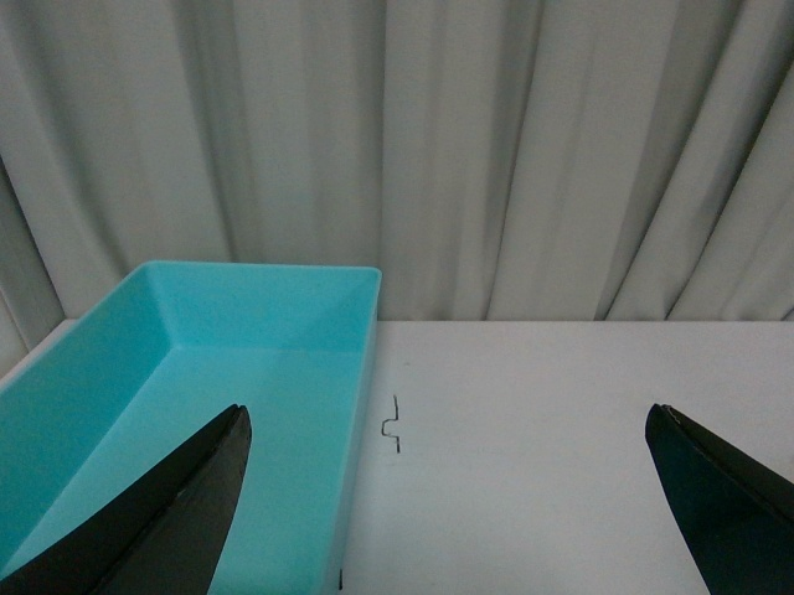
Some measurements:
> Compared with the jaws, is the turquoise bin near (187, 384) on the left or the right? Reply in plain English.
For alignment with the turquoise bin near (187, 384), the direction of travel is left.
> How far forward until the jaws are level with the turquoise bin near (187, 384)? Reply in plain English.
In the pointing direction, the distance still to close between the jaws and the turquoise bin near (187, 384) is 306 millimeters.
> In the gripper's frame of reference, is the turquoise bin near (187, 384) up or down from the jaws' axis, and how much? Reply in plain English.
In gripper coordinates, the vertical correction needed to align with the turquoise bin near (187, 384) is 244 millimeters down.
